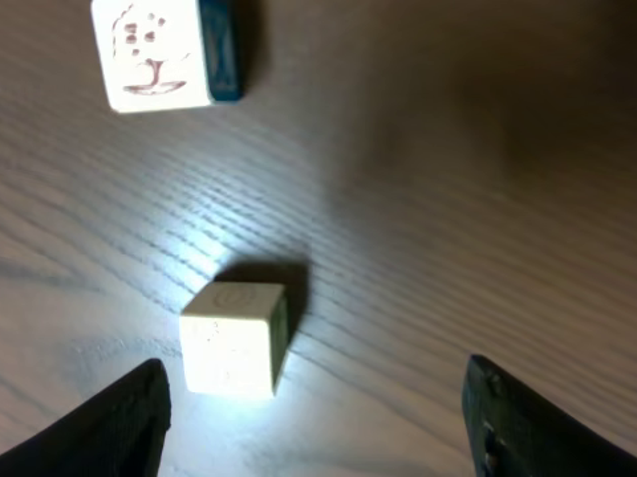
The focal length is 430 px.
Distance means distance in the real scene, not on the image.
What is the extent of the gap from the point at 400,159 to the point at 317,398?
101 millimetres

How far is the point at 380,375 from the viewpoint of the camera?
0.170 metres

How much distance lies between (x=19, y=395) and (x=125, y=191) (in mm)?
119

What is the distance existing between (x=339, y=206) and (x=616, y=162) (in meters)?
0.090

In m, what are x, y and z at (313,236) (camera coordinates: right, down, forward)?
(-0.002, -0.001, 0.157)

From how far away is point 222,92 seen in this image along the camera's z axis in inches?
5.10

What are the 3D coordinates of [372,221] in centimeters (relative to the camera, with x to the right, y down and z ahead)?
(1.9, -0.6, 15.3)

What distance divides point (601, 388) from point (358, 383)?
0.294ft

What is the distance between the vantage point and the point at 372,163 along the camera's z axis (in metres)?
0.147

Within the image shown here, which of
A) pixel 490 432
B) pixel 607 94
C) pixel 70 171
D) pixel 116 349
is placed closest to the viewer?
pixel 490 432

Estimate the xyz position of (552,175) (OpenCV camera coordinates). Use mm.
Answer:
(76, -21, 142)

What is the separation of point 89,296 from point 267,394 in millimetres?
89

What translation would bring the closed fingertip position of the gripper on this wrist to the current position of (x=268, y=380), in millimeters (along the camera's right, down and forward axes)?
(-14, 13, 47)

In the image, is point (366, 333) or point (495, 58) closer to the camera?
point (495, 58)

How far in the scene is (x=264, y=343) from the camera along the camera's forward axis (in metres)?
0.138

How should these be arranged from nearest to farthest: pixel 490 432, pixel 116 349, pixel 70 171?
pixel 490 432
pixel 70 171
pixel 116 349

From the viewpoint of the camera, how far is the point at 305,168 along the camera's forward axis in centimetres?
15.0

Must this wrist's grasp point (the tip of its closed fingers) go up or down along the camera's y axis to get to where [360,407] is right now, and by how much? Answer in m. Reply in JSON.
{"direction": "down", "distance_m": 0.034}

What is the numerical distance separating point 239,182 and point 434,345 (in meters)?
0.095

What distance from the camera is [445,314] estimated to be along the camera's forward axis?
160 mm

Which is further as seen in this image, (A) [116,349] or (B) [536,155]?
(A) [116,349]

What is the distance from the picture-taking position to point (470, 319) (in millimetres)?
159

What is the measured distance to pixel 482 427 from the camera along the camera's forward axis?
3.40 inches

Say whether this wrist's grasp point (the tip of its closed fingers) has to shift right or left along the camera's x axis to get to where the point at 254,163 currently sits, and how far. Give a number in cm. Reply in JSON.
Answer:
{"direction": "left", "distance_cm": 2.0}

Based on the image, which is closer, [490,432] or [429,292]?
[490,432]

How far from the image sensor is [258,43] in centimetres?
14.0

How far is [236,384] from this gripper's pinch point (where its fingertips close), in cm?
5.7
